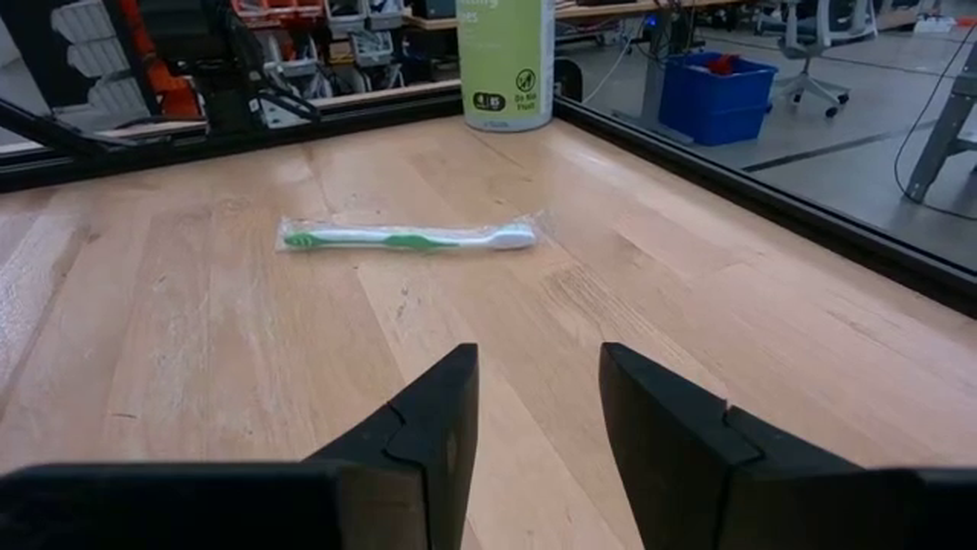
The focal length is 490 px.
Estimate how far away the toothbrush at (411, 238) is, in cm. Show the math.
Actual size ~ 18.7 cm
Edge pixels: (284, 242), (534, 236)
Size in the image = sqrt((534 - 284)**2 + (242 - 236)**2) = 250 px
Distance from the camera = focal length * actual size / size in the image = 490 * 18.7 / 250 = 36.7 cm
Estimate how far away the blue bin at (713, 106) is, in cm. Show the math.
Actual size ~ 55.6 cm
Edge pixels: (663, 87), (766, 112)
Size in the image = sqrt((766 - 663)**2 + (112 - 87)**2) = 106 px
Distance from the camera = focal length * actual size / size in the image = 490 * 55.6 / 106 = 257.0 cm
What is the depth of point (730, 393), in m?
0.239
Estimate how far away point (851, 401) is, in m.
0.232
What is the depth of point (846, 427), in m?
0.220
